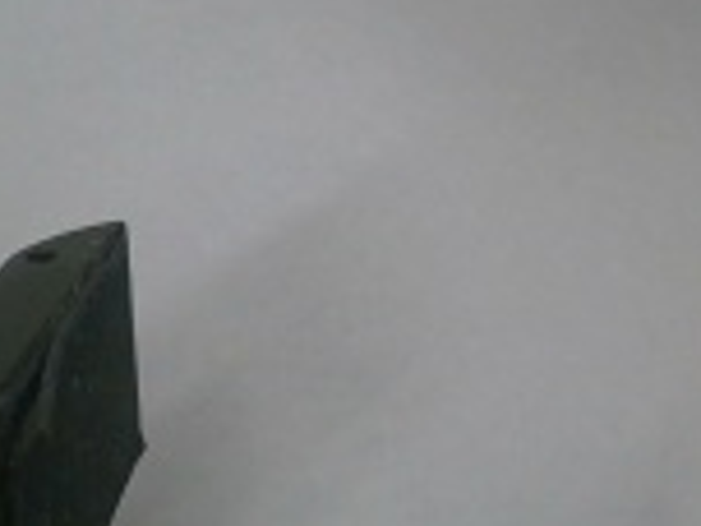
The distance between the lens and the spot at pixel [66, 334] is 0.083 m.
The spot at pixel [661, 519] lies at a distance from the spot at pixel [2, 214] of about 0.114 m.
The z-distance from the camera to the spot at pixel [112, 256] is 0.099 m.
